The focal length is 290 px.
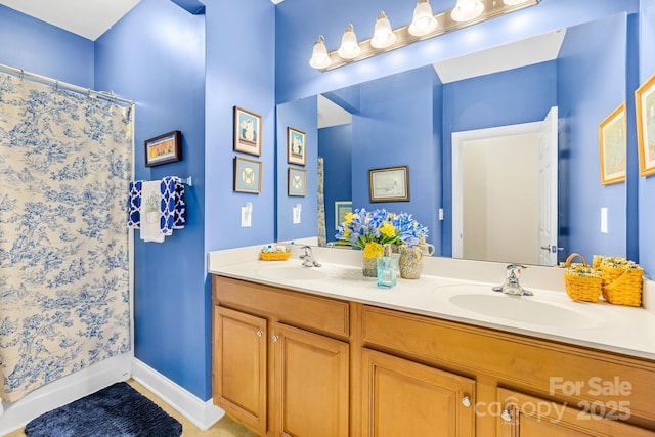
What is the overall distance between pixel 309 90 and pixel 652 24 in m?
1.55

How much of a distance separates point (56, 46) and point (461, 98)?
296 cm

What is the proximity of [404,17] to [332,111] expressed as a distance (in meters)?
0.63

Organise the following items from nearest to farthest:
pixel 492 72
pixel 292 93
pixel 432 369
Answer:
1. pixel 432 369
2. pixel 492 72
3. pixel 292 93

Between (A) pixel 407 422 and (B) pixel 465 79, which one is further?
(B) pixel 465 79

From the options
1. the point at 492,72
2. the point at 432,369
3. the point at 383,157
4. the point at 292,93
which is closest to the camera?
the point at 432,369

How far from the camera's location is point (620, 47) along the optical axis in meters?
1.05

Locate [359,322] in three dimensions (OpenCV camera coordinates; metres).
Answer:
(0.13, 0.41, 1.11)

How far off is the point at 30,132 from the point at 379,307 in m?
2.17

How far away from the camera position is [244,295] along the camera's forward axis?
148 cm

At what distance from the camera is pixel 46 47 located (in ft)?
7.11

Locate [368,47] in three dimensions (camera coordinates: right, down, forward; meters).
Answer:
(0.24, -0.98, 1.63)

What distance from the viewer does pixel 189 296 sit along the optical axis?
1.72 m

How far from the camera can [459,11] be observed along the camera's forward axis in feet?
4.31

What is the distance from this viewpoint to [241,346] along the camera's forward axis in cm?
150

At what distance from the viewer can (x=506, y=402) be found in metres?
0.83

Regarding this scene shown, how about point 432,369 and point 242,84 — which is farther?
point 242,84

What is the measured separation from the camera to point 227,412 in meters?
1.58

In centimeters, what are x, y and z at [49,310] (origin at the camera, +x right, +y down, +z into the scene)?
(-170, 56, 175)

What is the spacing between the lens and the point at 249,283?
1.46 metres

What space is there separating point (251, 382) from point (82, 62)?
112 inches

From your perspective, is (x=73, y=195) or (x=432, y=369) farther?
(x=73, y=195)

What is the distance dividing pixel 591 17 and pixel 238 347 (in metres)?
2.13
